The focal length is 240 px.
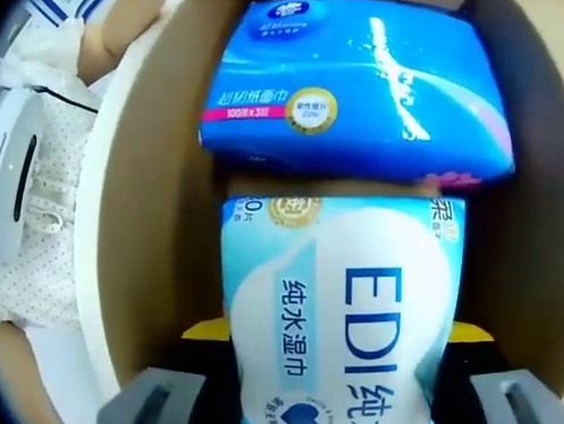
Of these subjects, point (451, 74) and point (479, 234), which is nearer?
point (451, 74)

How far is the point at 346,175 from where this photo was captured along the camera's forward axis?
0.372 ft

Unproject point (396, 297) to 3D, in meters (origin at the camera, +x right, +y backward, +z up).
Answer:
(0.032, -0.060, -0.025)

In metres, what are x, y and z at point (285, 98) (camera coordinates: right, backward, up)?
(0.000, -0.081, 0.041)

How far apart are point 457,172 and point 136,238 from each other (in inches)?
4.97

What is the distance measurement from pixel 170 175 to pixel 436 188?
126 millimetres

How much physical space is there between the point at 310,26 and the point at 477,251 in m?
0.136

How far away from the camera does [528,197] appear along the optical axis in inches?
2.20

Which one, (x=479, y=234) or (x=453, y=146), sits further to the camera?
(x=479, y=234)

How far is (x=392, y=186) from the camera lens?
0.116 m

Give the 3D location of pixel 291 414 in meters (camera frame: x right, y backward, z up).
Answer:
(-0.001, -0.061, -0.069)

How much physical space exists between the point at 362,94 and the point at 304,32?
1.65 inches

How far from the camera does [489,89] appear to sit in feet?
0.207

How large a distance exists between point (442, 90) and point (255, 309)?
0.104 m

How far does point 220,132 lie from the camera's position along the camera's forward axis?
0.088 m

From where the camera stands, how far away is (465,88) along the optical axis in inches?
2.58

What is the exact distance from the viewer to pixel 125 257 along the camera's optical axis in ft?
0.225

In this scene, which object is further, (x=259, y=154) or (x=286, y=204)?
(x=259, y=154)

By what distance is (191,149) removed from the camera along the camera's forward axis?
0.105 metres

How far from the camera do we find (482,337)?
59 mm

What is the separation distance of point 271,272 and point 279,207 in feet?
0.067
